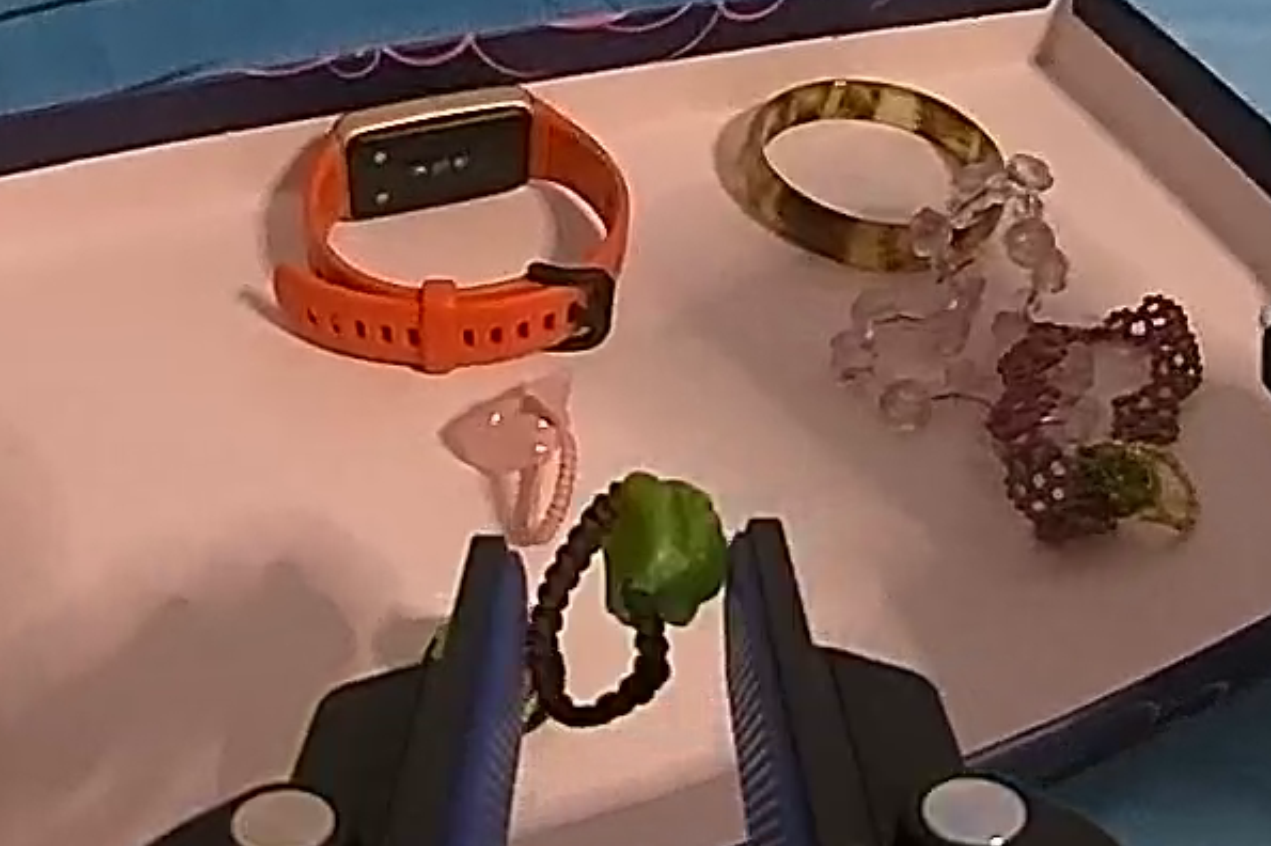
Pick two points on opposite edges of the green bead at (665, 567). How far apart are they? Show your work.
True size: about 1.4 cm
Opposite edges: (665, 479), (665, 622)
Size in pixels = 622 - 479 = 143 px
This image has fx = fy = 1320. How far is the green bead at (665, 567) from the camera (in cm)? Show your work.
Depth = focal length * true size / size in pixels = 1320 * 1.4 / 143 = 12.9 cm
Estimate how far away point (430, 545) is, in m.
0.215
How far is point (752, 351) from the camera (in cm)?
25.7
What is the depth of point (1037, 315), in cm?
26.4
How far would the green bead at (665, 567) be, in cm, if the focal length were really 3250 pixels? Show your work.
Depth = focal length * true size / size in pixels = 3250 * 1.4 / 143 = 31.8 cm
